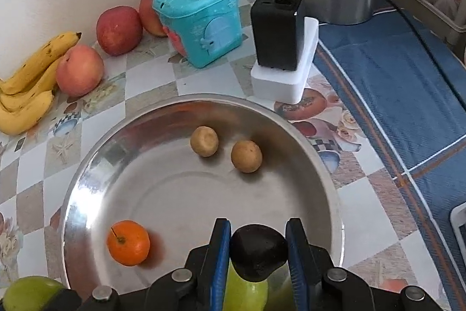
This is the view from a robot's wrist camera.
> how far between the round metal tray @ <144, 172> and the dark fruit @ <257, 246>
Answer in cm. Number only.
16.2
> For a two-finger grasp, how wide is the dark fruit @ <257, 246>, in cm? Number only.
2.7
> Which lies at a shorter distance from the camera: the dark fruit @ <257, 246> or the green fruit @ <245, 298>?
dark fruit
